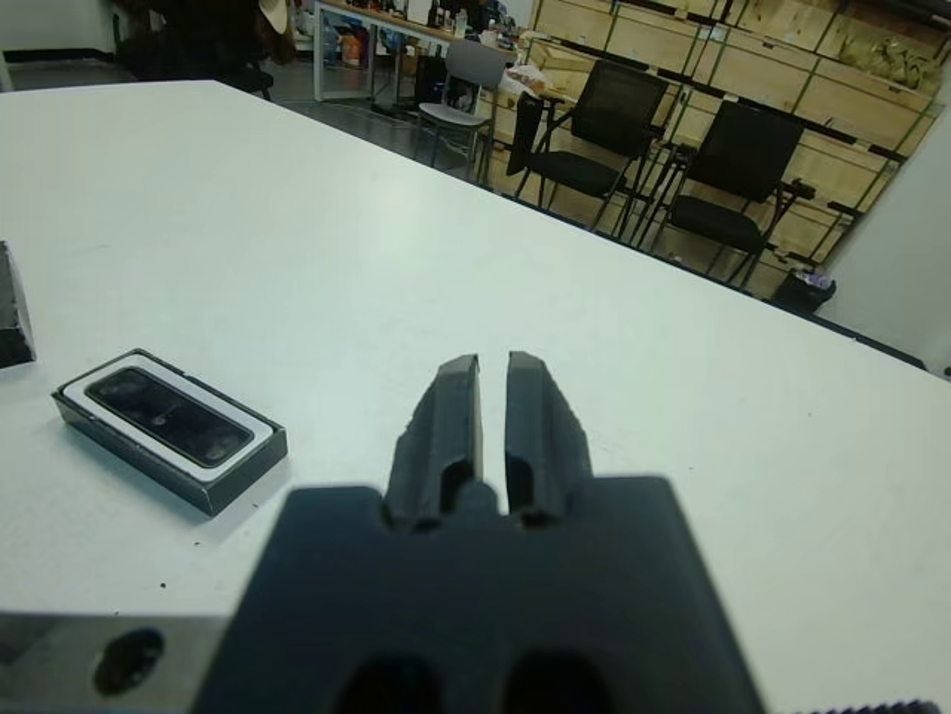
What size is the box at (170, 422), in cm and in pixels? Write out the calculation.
True span ≈ 10.7 cm
Edge pixels: (89, 372), (258, 478)
Span in pixels = √((258 - 89)² + (478 - 372)²) = 199 px
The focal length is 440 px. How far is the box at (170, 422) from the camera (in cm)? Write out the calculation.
Depth = focal length × true span / span in pixels = 440 × 10.7 / 199 = 23.7 cm
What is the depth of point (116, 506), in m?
0.203
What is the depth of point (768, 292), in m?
2.437
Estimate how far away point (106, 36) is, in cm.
272.1
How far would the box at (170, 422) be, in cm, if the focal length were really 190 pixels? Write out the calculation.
Depth = focal length × true span / span in pixels = 190 × 10.7 / 199 = 10.2 cm
